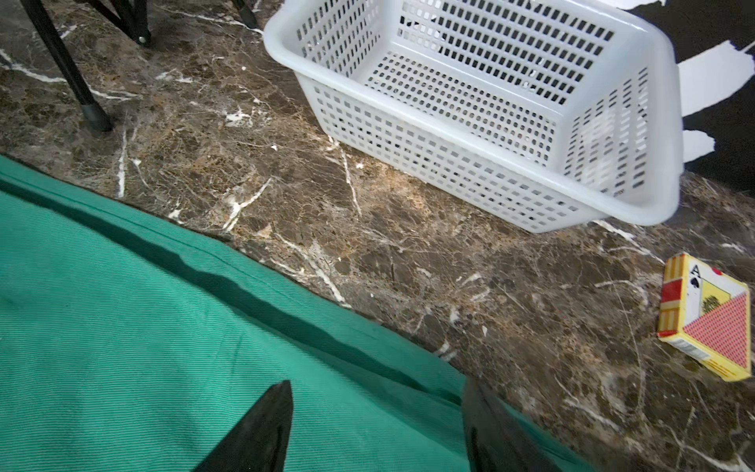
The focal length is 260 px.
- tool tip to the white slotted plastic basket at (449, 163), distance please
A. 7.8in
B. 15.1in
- A. 7.8in
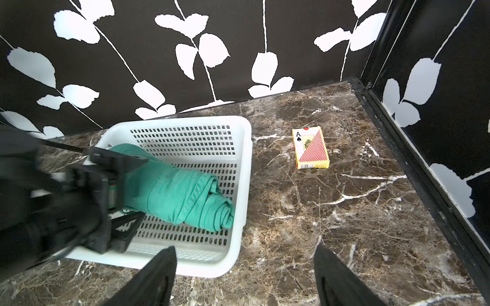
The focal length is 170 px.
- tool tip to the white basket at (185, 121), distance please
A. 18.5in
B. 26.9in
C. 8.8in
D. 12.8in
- D. 12.8in
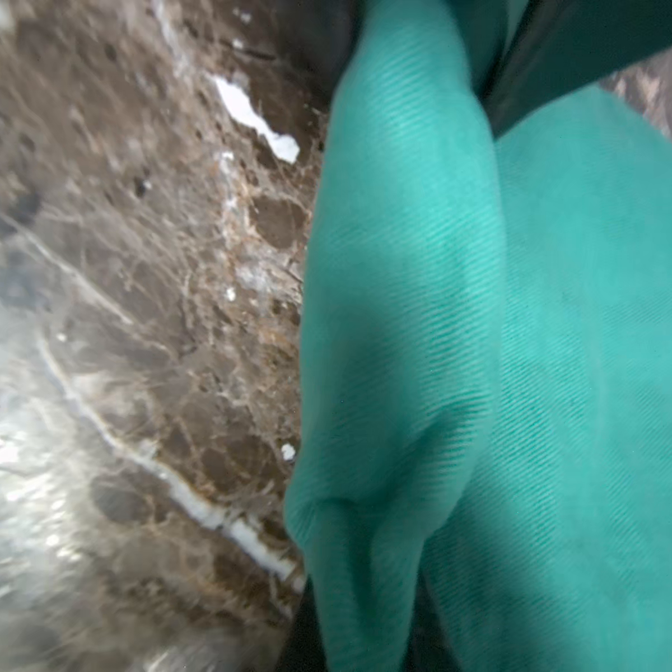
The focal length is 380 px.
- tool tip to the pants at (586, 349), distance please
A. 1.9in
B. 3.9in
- B. 3.9in
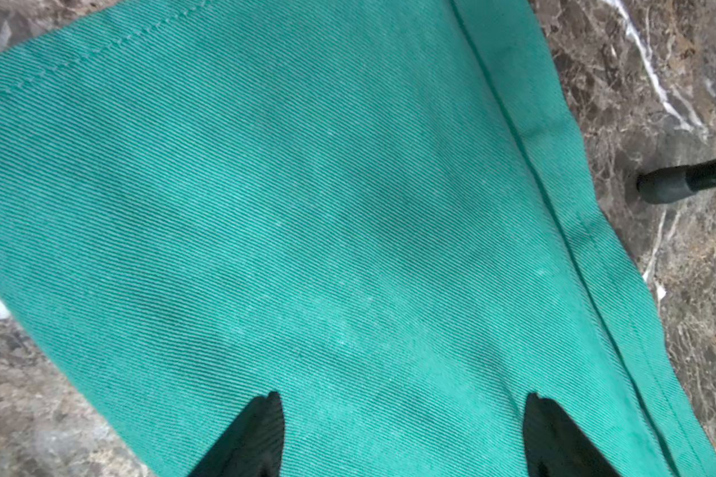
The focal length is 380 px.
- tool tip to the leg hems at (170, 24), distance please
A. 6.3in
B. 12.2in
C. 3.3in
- A. 6.3in
